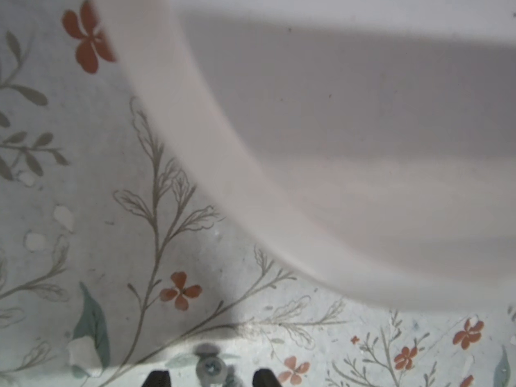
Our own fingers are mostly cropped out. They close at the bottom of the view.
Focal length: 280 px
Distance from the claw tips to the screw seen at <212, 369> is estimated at 0.4 in.
